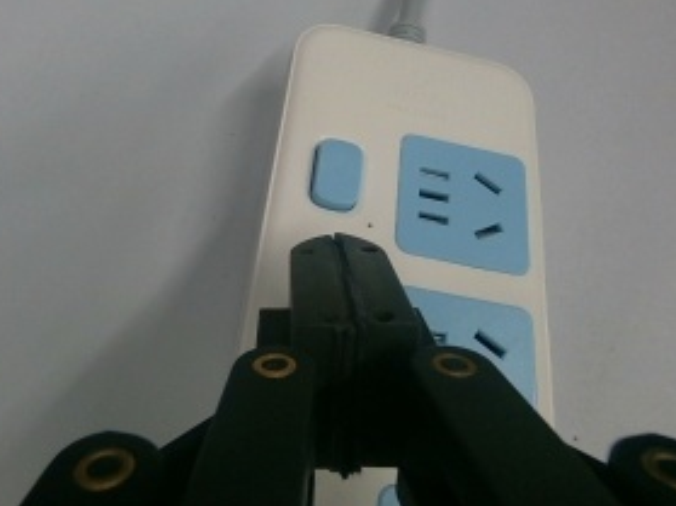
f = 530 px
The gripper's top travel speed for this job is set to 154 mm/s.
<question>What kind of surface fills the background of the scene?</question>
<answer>A plain, light grey surface</answer>
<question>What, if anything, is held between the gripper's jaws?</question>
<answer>Nothing; the jaws are closed</answer>
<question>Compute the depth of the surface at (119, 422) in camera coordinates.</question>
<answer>About 12.3 centimetres.</answer>
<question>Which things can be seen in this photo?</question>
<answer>A white power strip with blue sockets and a blue switch, its grey cable, and a black gripper are in view.</answer>
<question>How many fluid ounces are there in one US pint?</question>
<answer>16 fluid ounces</answer>
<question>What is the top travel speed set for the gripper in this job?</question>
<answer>The gripper's top travel speed is set to 154 mm/s.</answer>
